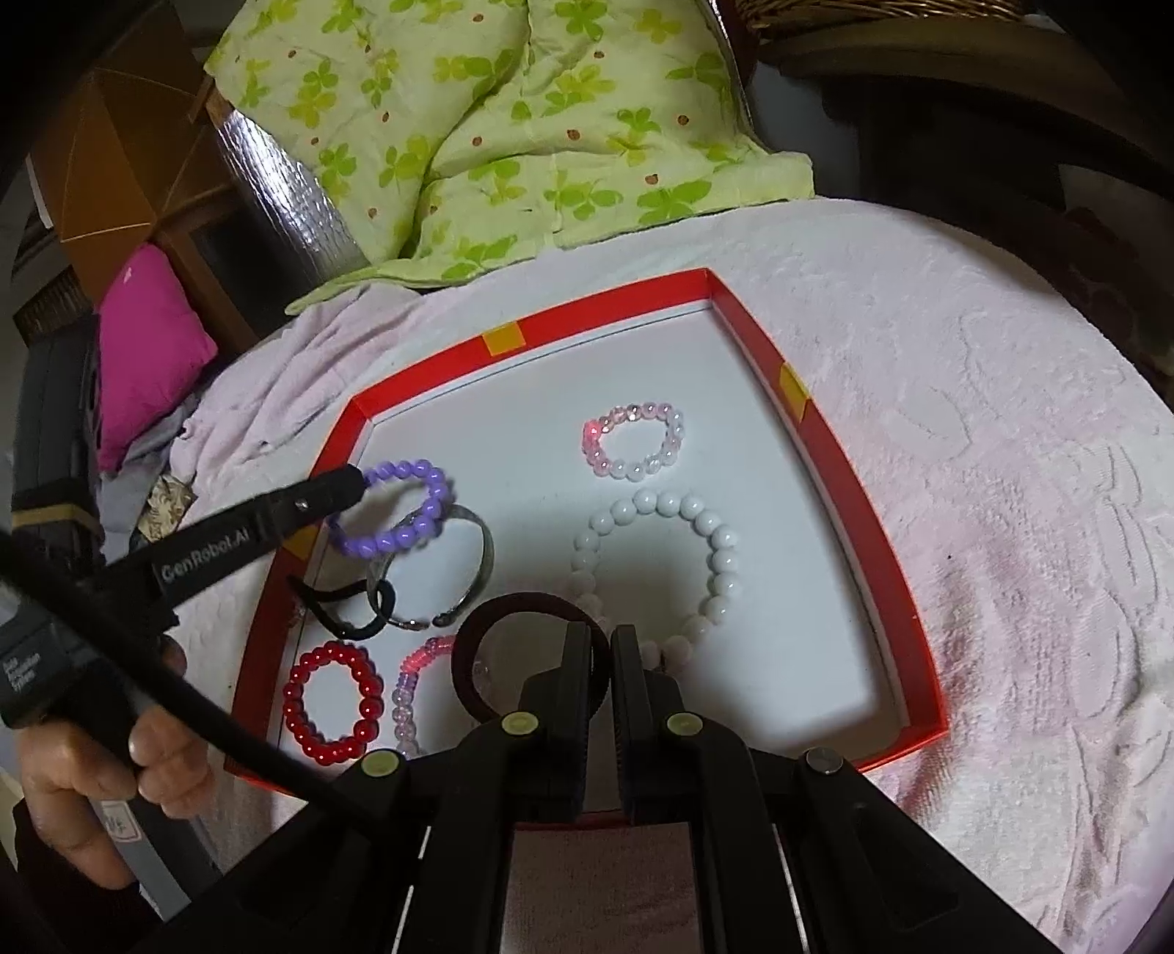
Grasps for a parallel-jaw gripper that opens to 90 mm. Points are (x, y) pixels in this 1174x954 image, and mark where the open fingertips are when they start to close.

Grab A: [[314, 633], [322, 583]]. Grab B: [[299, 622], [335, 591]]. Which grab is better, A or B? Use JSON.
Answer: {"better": "B", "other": "slips"}

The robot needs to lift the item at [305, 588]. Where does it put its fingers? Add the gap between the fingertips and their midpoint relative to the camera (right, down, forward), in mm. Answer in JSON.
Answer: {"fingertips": [[302, 628], [335, 586]], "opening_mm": 29, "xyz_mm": [-138, 45, 192]}

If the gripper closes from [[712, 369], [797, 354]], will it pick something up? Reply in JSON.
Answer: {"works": true}

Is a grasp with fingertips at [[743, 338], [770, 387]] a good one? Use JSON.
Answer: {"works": false, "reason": "too_narrow"}

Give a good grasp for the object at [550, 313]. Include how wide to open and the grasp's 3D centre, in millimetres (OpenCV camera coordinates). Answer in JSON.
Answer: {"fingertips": [[704, 367], [784, 331]], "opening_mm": 55, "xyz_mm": [79, -88, 215]}

